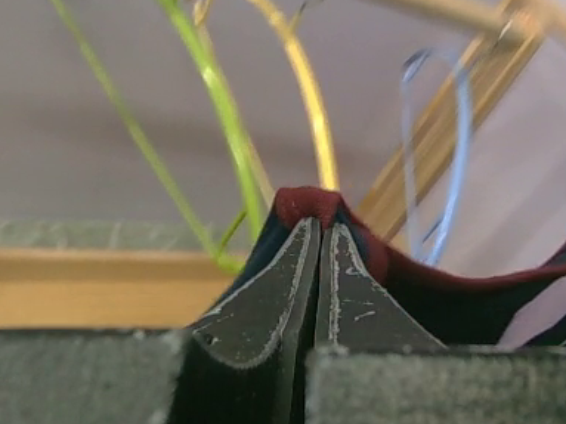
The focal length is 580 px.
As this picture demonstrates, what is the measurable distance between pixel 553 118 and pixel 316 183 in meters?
0.41

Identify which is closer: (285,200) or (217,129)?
(285,200)

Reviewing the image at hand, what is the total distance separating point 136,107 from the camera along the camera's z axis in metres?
0.79

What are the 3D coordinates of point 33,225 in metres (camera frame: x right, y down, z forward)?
(-0.353, 0.017, 0.869)

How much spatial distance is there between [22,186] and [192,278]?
0.27 meters

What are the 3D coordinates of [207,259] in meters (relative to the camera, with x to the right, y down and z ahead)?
(-0.110, 0.069, 0.887)

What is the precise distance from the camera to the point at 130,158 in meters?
0.85

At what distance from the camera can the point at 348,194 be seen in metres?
1.09

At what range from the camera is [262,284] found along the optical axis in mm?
101

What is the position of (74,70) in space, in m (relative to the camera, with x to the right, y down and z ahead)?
(-0.251, -0.173, 0.719)

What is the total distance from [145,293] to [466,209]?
541mm

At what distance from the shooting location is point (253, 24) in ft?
2.45

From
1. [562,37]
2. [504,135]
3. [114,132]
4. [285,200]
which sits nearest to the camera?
[285,200]

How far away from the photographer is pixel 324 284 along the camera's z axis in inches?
4.05

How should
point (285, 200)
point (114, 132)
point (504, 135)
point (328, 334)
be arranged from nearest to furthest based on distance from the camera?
point (328, 334), point (285, 200), point (114, 132), point (504, 135)

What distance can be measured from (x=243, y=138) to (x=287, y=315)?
0.33 metres

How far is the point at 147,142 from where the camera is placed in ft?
2.75

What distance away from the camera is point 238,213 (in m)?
1.02

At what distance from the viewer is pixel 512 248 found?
2.969 feet

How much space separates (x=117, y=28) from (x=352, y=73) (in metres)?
0.34

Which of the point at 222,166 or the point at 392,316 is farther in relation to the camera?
the point at 222,166

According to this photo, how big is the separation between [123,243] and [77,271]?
0.11 meters

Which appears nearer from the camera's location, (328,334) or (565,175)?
(328,334)
